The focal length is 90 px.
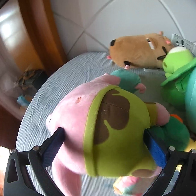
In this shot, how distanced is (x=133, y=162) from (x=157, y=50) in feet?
1.074

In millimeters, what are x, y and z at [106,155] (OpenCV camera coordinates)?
(7, 53, 74)

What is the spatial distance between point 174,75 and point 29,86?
636 mm

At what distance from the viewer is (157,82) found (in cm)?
30.3

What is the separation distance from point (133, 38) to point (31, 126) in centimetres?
49.2

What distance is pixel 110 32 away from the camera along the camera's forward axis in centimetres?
38.0

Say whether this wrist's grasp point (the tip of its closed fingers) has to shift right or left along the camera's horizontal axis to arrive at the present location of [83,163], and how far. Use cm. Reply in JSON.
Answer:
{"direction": "left", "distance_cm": 2.3}

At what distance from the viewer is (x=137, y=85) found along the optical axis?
0.693ft

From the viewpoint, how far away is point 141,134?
3.36 inches

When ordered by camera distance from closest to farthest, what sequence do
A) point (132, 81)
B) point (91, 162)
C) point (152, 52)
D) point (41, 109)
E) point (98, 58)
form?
point (91, 162)
point (132, 81)
point (152, 52)
point (41, 109)
point (98, 58)

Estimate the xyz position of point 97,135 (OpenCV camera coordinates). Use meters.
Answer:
(-0.001, 0.033, 0.079)

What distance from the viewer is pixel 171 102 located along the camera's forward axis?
236mm

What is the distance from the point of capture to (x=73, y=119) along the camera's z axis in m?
0.091

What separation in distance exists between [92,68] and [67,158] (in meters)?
0.356

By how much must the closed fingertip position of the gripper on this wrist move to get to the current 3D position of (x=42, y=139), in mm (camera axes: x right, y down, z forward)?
(-187, 89, 107)

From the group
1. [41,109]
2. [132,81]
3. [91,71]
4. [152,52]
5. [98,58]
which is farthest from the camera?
[98,58]

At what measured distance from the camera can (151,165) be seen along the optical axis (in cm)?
7.2

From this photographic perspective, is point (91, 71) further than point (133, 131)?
Yes

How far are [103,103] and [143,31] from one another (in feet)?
1.500

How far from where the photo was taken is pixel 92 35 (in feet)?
1.350

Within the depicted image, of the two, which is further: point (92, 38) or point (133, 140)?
point (92, 38)

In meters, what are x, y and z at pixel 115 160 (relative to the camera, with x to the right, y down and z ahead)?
(0.016, 0.059, 0.072)

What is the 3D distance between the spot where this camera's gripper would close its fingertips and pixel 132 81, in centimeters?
14.2

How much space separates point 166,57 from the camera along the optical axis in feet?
0.707

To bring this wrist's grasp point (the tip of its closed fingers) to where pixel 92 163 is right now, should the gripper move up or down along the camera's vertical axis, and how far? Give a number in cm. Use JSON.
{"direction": "down", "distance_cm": 2.2}

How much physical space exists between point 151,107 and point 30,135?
0.361 m

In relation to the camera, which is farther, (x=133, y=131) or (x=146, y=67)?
(x=146, y=67)
